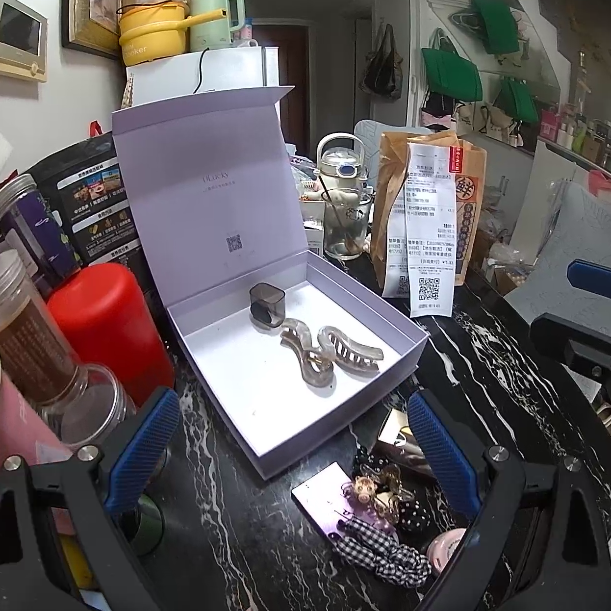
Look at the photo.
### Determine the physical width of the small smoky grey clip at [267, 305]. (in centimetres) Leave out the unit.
4.6

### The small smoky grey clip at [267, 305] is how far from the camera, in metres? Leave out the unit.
0.373

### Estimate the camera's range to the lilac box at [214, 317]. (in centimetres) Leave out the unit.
39.7

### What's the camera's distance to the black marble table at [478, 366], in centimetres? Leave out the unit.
33.4

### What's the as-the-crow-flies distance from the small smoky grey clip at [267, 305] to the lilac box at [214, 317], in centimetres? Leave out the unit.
8.1

